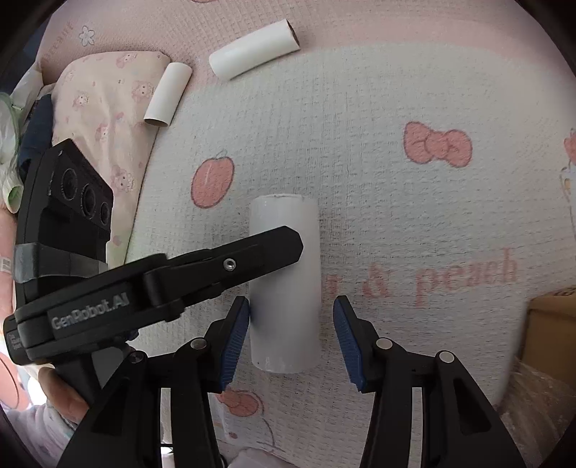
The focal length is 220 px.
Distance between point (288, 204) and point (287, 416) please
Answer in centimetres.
15.9 cm.
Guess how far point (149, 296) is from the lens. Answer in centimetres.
6.7 cm.
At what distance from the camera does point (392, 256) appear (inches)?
4.9 in.
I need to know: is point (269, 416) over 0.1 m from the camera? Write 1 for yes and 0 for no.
1
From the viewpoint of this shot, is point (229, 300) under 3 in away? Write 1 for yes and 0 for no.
0
